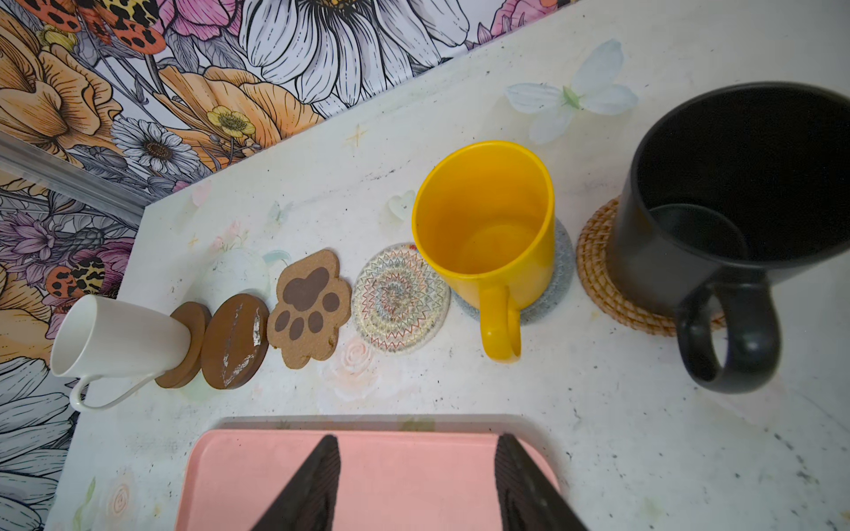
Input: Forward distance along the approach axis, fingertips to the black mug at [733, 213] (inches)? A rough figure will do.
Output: 5in
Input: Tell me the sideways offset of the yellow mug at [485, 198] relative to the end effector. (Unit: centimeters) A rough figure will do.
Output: Right by 5cm
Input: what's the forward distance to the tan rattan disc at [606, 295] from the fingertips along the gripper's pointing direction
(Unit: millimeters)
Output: 127mm
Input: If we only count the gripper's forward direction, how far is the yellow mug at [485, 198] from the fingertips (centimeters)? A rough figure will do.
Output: 16cm
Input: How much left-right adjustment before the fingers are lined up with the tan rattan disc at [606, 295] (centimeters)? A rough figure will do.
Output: Right by 14cm
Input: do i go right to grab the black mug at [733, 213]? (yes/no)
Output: Yes
